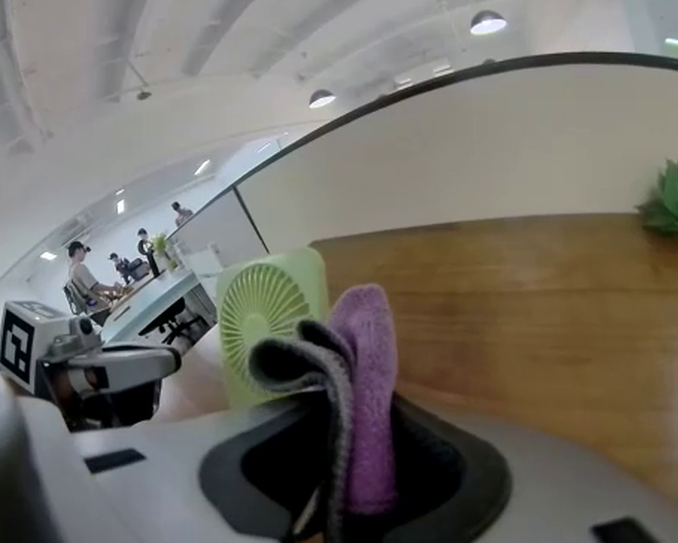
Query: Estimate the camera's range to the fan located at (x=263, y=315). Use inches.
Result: 6.9
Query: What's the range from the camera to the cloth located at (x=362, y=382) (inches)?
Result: 3.7
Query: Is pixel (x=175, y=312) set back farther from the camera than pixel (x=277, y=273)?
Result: yes
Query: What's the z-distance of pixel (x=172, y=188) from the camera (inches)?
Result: 168.4
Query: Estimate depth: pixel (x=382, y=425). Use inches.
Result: 3.4
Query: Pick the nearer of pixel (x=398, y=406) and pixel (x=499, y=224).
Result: pixel (x=398, y=406)
